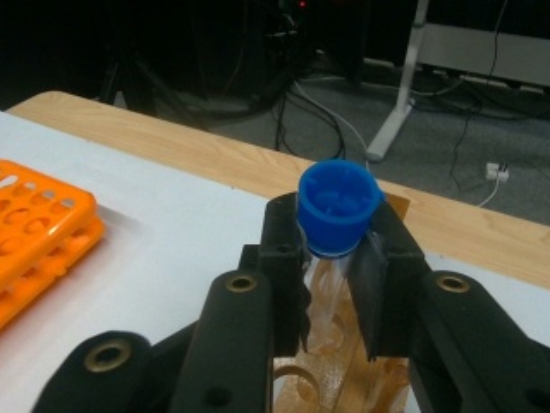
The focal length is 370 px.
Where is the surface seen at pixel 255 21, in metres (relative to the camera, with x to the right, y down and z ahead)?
(-0.074, -0.701, 1.415)

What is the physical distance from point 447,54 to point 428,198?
128.7 cm

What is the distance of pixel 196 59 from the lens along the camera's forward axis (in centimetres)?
140.7

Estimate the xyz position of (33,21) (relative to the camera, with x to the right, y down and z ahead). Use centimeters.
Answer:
(-76.3, -58.5, 119.9)

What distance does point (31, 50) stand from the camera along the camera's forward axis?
1.222 meters

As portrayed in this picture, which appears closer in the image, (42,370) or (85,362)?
(85,362)

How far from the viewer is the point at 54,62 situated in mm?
1305

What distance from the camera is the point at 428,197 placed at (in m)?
0.384

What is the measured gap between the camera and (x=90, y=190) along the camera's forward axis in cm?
37.7

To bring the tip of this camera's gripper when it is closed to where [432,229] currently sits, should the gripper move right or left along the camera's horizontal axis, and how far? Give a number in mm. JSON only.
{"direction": "right", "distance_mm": 137}

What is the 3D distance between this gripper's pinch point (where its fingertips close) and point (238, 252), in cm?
20.9

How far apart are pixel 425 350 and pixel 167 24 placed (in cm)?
153.2

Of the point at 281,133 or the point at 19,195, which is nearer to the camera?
the point at 19,195

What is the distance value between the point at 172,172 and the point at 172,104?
1.205 meters

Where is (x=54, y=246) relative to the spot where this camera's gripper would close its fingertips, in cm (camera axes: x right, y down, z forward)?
(-17.3, 2.3, 16.4)

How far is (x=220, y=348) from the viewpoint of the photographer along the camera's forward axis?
0.174 ft

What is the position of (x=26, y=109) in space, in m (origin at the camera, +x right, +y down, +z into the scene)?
(-0.354, -0.139, 0.542)

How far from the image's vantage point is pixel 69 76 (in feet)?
4.524

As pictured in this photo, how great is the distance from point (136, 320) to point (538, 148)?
66.68 inches

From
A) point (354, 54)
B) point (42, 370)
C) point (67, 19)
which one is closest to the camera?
point (42, 370)

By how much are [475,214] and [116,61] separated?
1.450 meters

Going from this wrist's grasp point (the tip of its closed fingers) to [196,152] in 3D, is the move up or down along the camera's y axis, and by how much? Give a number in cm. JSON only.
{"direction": "up", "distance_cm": 7.2}

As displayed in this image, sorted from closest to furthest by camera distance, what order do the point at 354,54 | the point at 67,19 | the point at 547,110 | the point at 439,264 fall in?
the point at 439,264, the point at 67,19, the point at 354,54, the point at 547,110

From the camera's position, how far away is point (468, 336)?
2.13 inches

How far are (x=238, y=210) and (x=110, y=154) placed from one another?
17.6 centimetres

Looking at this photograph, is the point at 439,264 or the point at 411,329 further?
the point at 439,264

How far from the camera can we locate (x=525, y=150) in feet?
4.782
